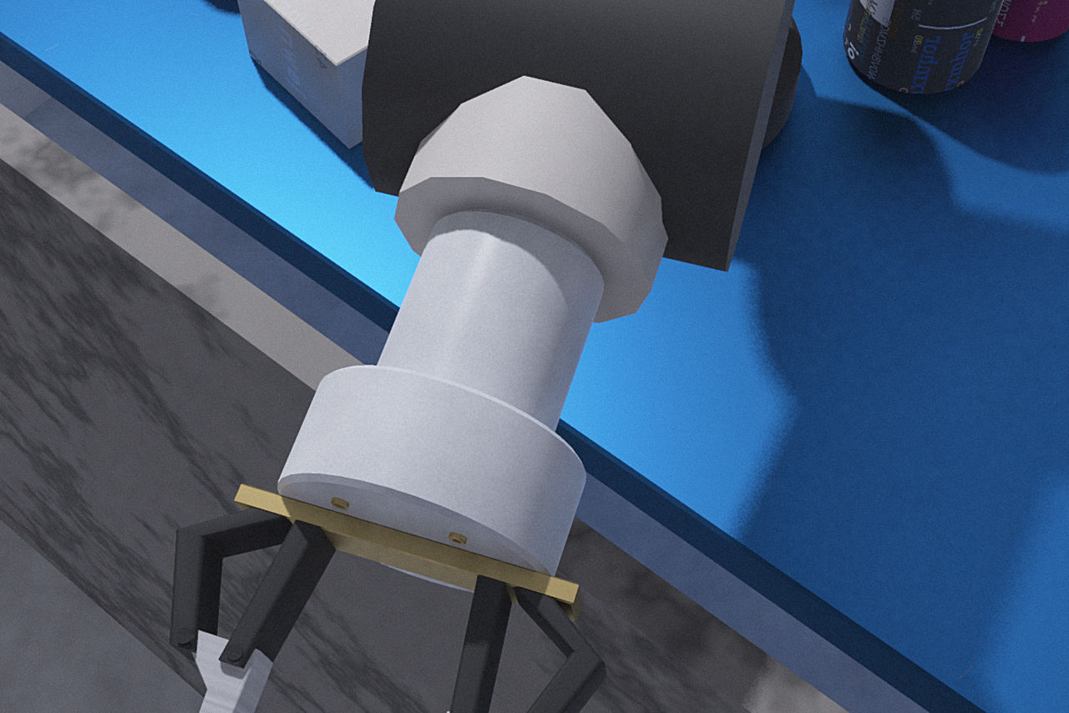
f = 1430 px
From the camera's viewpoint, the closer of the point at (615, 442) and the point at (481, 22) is the point at (481, 22).
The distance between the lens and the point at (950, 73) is 76.2 centimeters.
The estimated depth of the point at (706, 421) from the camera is 66.4 centimeters.
